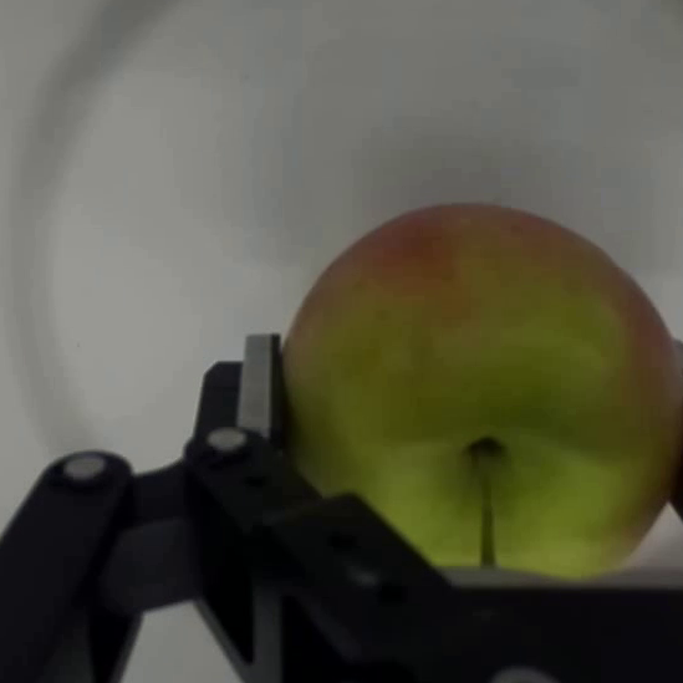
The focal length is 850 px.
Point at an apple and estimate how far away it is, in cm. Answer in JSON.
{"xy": [482, 362], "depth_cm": 12.9}
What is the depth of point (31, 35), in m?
0.172
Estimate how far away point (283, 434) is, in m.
0.133
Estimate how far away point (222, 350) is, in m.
0.193
